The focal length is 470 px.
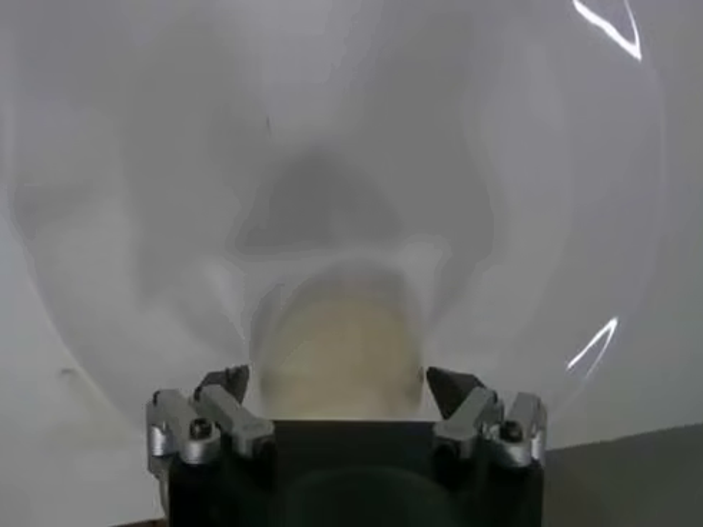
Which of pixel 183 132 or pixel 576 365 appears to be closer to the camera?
pixel 183 132

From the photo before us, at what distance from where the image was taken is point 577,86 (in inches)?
10.42

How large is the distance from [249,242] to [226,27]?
0.104 m

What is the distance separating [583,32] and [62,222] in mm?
284

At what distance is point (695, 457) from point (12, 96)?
0.447 m

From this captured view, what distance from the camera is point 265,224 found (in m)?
0.237

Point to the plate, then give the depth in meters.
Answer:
(112,215), 0.217 meters

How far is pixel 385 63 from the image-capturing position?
0.242 meters

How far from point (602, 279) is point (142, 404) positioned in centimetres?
26.6

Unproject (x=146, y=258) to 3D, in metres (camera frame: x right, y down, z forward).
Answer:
(-0.101, -0.002, 0.224)

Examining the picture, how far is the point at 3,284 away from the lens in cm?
21.4

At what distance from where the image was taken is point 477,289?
268 mm

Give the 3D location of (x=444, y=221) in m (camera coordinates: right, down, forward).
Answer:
(0.050, -0.023, 0.259)

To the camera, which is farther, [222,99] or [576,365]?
[576,365]

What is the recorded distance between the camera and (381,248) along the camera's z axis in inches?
9.96

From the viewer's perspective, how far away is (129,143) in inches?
8.46

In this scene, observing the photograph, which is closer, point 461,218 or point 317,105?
point 317,105

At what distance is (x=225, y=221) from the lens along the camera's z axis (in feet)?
0.762

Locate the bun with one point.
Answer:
[334,351]
